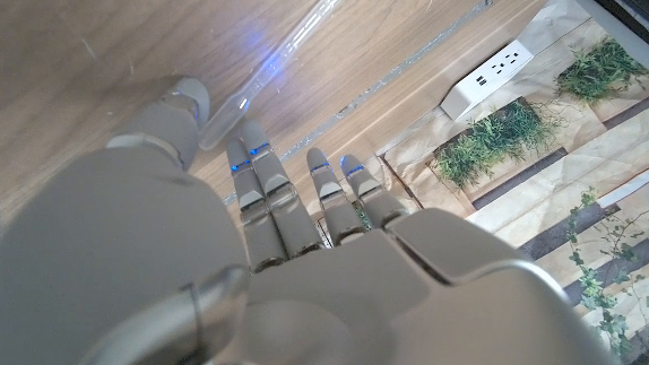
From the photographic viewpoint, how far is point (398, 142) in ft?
1.755

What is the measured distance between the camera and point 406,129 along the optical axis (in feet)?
1.761

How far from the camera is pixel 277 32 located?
5.25 inches

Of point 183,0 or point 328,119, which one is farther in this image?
point 328,119

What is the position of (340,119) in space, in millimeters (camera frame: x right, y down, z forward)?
(17, -63, 279)

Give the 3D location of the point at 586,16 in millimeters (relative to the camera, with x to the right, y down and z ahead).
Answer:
(505, -296, 540)

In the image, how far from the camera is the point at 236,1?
0.107 m

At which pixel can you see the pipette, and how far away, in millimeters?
[278,61], 149 millimeters

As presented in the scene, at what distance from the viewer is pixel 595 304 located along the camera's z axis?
1.427 feet

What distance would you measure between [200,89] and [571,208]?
613mm

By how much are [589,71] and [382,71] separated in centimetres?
52.3

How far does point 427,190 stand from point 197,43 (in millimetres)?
460

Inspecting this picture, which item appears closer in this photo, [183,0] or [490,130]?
[183,0]

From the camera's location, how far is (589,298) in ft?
1.434

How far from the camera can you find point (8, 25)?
6.8cm

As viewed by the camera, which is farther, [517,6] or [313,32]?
[517,6]

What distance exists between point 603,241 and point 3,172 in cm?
70.3

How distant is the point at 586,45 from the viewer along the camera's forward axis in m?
0.529
